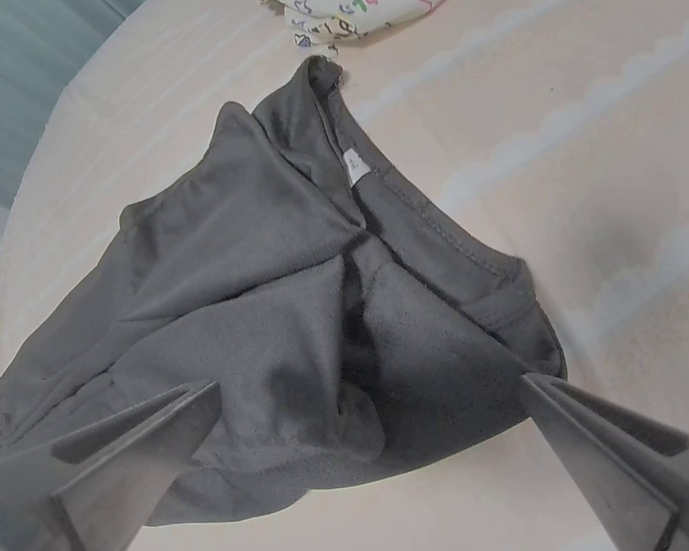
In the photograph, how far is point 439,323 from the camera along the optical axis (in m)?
0.11

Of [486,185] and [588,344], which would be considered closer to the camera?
[588,344]

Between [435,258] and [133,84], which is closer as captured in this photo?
[435,258]

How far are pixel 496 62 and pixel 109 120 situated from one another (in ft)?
1.75

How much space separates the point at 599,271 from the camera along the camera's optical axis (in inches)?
4.02

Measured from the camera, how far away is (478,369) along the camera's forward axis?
4.11 inches

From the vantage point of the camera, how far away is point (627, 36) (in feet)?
0.35

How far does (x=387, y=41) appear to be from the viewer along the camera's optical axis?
0.596 ft

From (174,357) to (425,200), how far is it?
144mm

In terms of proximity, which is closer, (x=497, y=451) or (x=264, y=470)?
(x=497, y=451)

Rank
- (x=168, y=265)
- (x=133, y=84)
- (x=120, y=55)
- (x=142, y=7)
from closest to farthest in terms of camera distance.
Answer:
(x=168, y=265), (x=133, y=84), (x=120, y=55), (x=142, y=7)

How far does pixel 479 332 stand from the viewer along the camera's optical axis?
0.348ft

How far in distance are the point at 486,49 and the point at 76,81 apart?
53.97 inches

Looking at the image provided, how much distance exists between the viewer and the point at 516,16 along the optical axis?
0.14 metres

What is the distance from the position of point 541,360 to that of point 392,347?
0.05 meters

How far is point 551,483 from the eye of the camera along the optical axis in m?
0.09

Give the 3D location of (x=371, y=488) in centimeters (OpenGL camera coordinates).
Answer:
(1.0, -8.5, -12.1)

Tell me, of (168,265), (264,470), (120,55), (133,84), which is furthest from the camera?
(120,55)

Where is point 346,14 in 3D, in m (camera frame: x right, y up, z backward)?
(-0.001, 0.161, -0.165)

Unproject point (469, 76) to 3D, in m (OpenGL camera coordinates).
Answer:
(0.068, 0.106, -0.148)

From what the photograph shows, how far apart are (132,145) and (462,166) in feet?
1.20

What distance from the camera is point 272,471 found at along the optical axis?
0.424 feet

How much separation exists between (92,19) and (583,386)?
187.9cm
